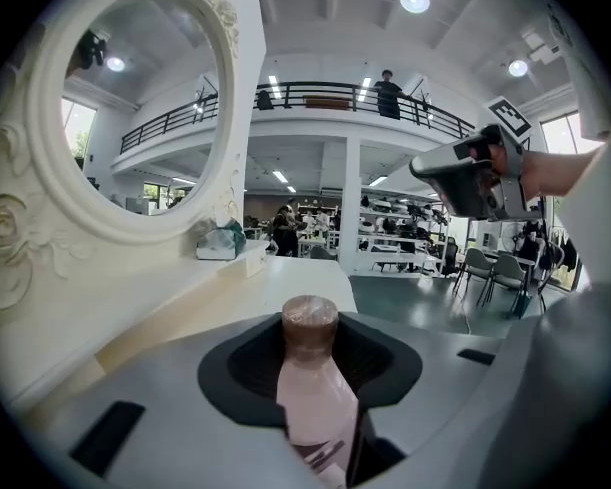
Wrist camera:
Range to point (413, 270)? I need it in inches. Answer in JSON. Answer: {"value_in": 117.2}
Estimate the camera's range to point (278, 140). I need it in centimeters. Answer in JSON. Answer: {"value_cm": 236.7}
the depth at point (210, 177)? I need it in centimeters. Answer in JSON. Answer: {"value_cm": 36.7}
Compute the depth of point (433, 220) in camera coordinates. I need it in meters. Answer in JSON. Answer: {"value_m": 2.290}
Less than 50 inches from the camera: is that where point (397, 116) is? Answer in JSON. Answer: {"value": false}
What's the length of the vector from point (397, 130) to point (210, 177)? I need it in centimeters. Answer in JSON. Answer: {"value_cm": 301.0}
